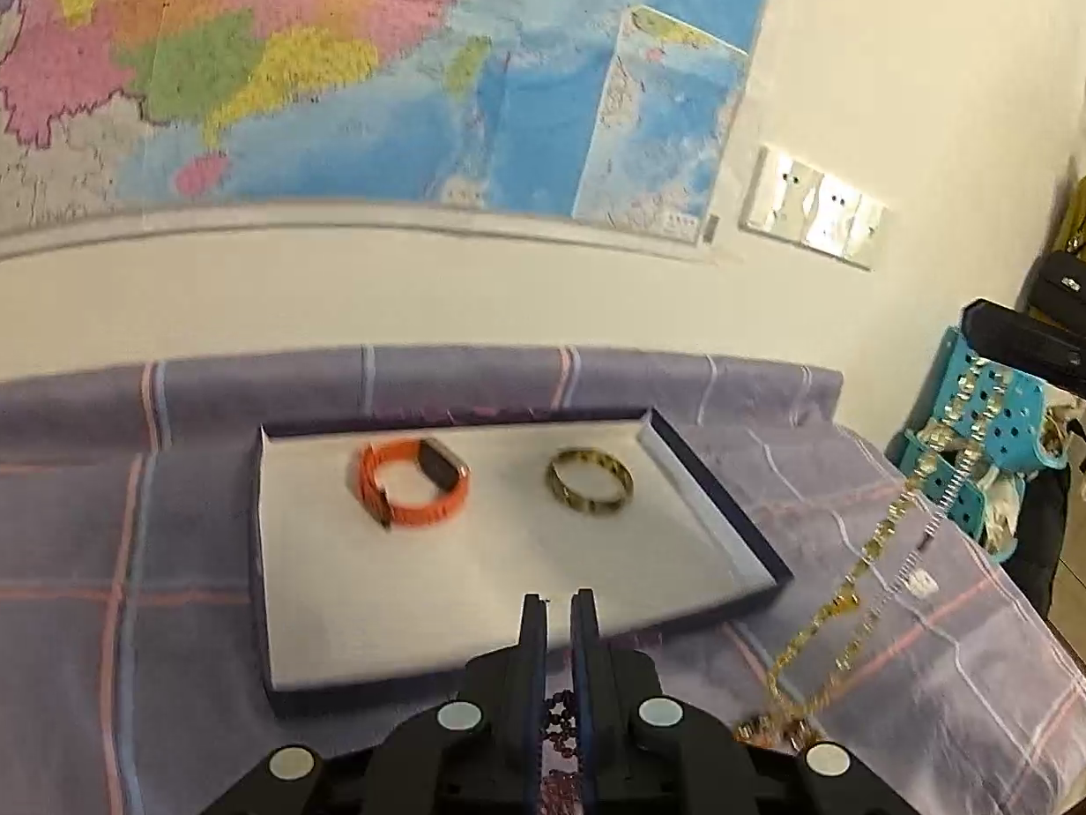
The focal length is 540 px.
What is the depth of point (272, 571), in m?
0.256
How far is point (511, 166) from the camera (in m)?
0.348
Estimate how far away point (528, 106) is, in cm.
32.1
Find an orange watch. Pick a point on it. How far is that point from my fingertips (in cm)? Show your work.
Where the fingertips would meet: at (553, 612), depth: about 13.1 cm
Orange watch: at (434, 460), depth: about 33.5 cm
Forward = object depth - fingertip depth = 33.5 - 13.1 = 20.4 cm
Right of the fingertips: about -7.5 cm
Down from the fingertips: about -4.1 cm
Straight-line distance = sqrt(forward^2 + right^2 + down^2) = sqrt(20.4^2 + (-7.5)^2 + (-4.1)^2) = 22.1 cm
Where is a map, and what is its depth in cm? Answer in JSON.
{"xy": [472, 82], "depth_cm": 29.5}
